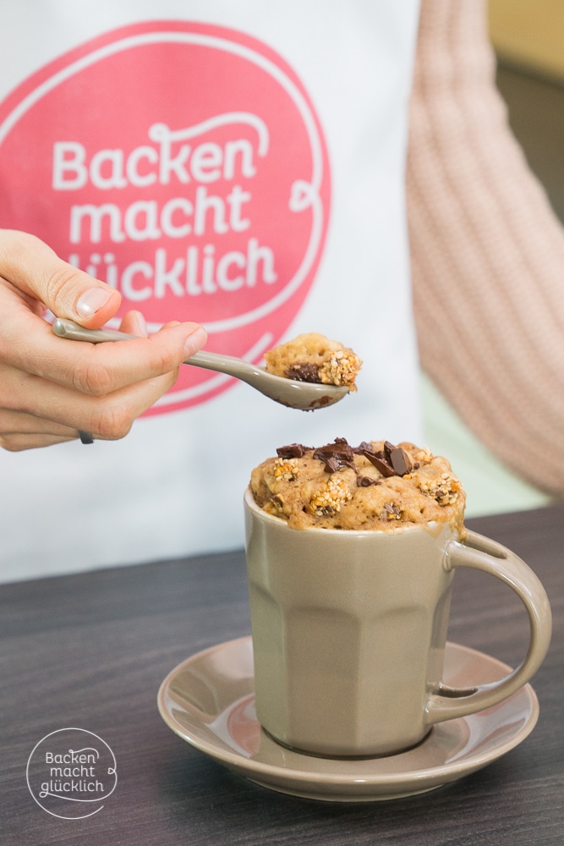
* **width (the beige mug seen at x=369, y=631):** 114 mm
* **length of the spoon handle seen at x=122, y=336:** 87 mm
* **length (the cake in mug seen at x=358, y=486):** 83 mm
* **the mug handle seen at x=538, y=624 grip opening:** 47 mm
* **length of the beige saucer seen at x=273, y=766:** 143 mm
* **line length the mug handle seen at x=538, y=624 to the beige saucer seen at x=273, y=766:** 112 mm
* **camera range to the beige mug seen at x=369, y=631:** 496 mm
* **foreground pick, the beige saucer seen at x=273, y=766 vs the spoon handle seen at x=122, y=336:** the beige saucer
